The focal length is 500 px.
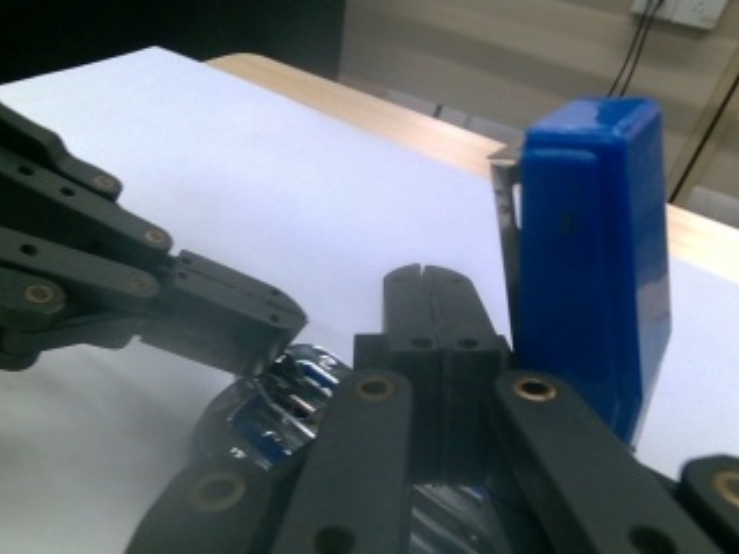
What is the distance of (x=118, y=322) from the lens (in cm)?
12.1

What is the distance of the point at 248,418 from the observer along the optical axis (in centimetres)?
15.3

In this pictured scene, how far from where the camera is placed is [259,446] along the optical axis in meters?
0.147

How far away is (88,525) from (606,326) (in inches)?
5.92

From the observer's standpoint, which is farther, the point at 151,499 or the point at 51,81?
the point at 51,81

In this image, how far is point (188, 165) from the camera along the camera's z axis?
29.8 centimetres

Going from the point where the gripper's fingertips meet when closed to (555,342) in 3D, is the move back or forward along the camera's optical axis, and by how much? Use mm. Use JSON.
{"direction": "back", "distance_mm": 39}

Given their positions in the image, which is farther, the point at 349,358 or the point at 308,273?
the point at 308,273

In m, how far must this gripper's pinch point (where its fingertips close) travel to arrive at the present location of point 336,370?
0.066

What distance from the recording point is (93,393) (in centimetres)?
17.7

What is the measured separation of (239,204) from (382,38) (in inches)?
51.21

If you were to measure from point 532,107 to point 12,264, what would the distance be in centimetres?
136.0

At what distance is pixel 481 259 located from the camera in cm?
25.0

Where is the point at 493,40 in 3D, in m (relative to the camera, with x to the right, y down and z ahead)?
(0.312, -0.598, 1.256)

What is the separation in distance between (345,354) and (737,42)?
1.259 metres

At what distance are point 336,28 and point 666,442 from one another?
1.166 m

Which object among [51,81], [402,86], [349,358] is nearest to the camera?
[349,358]

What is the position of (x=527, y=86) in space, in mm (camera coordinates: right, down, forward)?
(404, -487, 1270)

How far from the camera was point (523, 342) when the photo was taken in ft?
0.250

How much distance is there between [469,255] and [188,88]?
0.863ft

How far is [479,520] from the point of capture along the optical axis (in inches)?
4.57

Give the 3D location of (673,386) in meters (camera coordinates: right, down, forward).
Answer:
(0.121, 0.044, 0.197)

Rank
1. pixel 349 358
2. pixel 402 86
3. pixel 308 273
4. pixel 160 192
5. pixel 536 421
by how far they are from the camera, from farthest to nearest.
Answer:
1. pixel 402 86
2. pixel 160 192
3. pixel 308 273
4. pixel 349 358
5. pixel 536 421

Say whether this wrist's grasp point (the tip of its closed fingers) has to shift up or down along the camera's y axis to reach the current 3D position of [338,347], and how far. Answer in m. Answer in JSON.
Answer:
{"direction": "down", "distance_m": 0.022}

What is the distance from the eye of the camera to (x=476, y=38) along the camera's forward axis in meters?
1.271

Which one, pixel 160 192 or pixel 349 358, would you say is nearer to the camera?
pixel 349 358

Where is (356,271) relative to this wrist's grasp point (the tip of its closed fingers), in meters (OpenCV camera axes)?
(-0.017, -0.009, 0.124)
